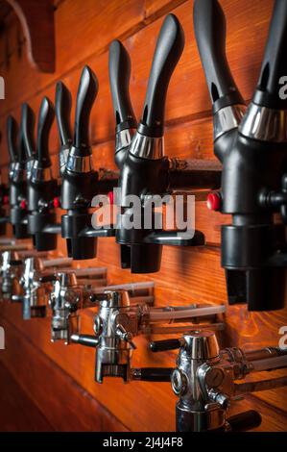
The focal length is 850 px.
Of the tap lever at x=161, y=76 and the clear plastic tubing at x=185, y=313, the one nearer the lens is the tap lever.
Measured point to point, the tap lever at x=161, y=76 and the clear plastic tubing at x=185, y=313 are 31 cm apart.
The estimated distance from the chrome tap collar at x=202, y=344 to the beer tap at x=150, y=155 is 21 cm.
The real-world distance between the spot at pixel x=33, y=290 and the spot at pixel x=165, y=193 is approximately 52 cm.
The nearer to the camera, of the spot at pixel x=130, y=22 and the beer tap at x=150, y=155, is the beer tap at x=150, y=155.
